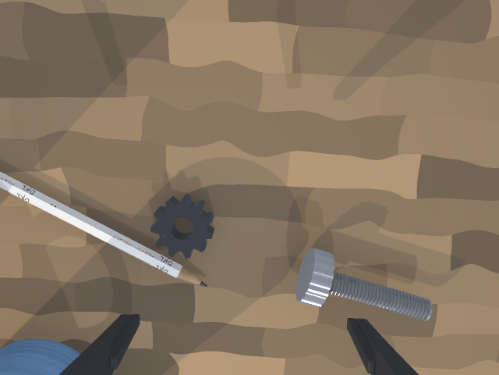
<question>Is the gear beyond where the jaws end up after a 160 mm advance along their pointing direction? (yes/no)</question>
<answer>no</answer>
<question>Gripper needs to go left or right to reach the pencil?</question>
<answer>left</answer>
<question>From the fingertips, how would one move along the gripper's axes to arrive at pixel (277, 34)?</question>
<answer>right 17 mm / up 113 mm / forward 73 mm</answer>
